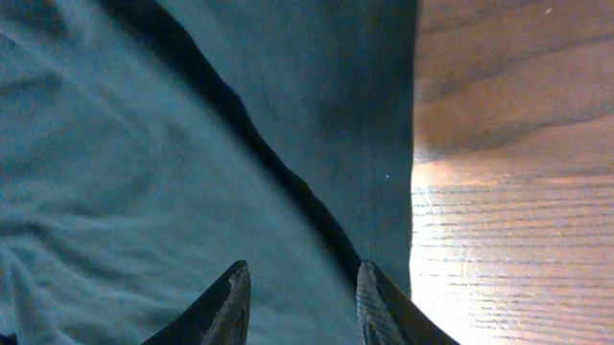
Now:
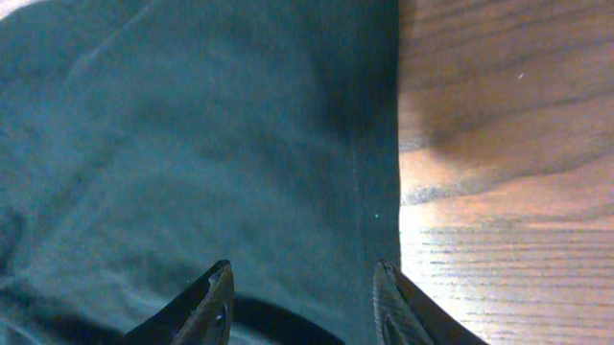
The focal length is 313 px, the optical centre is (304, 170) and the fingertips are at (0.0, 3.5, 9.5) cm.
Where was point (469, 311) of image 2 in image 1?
[481, 275]
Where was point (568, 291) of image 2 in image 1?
[589, 251]
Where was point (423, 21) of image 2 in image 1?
out of view
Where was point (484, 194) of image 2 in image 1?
[502, 148]
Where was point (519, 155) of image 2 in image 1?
[541, 104]
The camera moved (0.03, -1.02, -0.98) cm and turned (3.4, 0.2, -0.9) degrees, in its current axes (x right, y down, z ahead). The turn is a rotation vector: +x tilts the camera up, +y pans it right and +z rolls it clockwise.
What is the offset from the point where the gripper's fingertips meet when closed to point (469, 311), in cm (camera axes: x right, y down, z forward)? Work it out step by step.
In image 1: (481, 275)
Lens distortion: small
Without the rotation = (481, 275) rotated by (-3.4, -0.2, 0.9) degrees = (482, 299)
Disparity in x = 482 − 469 = 13 px
Pixels from centre = 482 − 304 = 178 px
Depth = (focal length × move right − pixels from centre × move ahead) ÷ disparity = (313 × 0.03 − 178 × (-0.98)) ÷ 13 = (9.39 − (-174.44)) ÷ 13 = 183.83 ÷ 13 = 14.1 cm
Right of the camera ≈ 7.6 cm
Down from the camera ≈ 6.5 cm
Offset = (right, down, depth) − fingertips = (7.6, 6.5, 14.1) − (0.0, 3.5, 9.5) = (7.6, 3.0, 4.6) cm
Would the fingertips close on that exact spot? no
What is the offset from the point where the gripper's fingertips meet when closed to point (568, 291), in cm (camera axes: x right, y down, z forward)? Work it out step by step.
In image 1: (589, 251)
Lens distortion: small
Without the rotation = (589, 251) rotated by (-3.4, -0.2, 0.9) degrees = (591, 275)
Disparity in x = 591 − 568 = 23 px
Pixels from centre = 591 − 304 = 287 px
Depth = (focal length × move right − pixels from centre × move ahead) ÷ disparity = (313 × 0.03 − 287 × (-0.98)) ÷ 23 = (9.39 − (-281.26)) ÷ 23 = 290.65 ÷ 23 = 12.6 cm
Right of the camera ≈ 10.8 cm
Down from the camera ≈ 4.9 cm
Offset = (right, down, depth) − fingertips = (10.8, 4.9, 12.6) − (0.0, 3.5, 9.5) = (10.8, 1.4, 3.1) cm
Would the fingertips close on that exact spot? no
